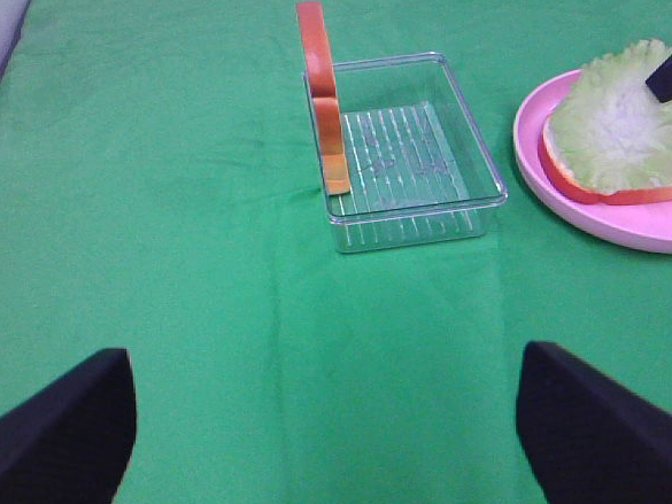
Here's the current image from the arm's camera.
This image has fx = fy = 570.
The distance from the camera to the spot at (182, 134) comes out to 54.0cm.
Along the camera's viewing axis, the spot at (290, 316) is 41.4cm out.
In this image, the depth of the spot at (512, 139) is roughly 48.3cm.
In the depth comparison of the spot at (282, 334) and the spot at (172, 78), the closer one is the spot at (282, 334).
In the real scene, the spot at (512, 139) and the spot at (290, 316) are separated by 24.2cm, point to point.
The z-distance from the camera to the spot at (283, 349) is 39.8cm.
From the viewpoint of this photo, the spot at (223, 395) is 37.8cm away.
